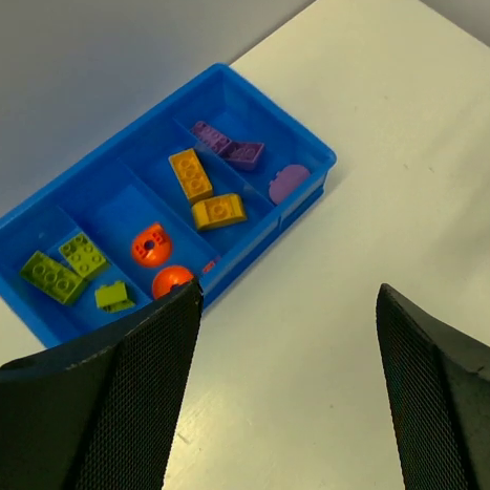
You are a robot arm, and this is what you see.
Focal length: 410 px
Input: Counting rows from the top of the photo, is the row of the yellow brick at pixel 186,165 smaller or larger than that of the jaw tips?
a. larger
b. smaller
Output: b
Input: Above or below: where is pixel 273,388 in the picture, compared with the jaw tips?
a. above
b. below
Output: b
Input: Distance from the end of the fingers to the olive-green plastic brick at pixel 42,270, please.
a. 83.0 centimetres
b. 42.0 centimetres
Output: b
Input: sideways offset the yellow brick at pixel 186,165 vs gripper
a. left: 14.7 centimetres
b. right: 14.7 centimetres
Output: a
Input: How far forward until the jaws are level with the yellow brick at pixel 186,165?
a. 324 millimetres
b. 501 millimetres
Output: a
